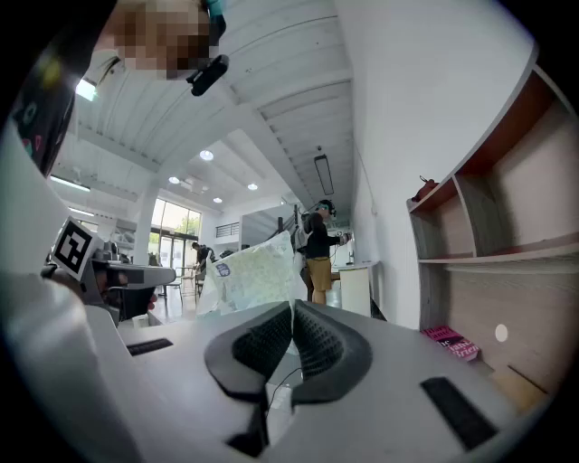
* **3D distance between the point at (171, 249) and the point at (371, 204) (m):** 7.3
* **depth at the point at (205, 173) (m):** 3.8
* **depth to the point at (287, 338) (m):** 0.1
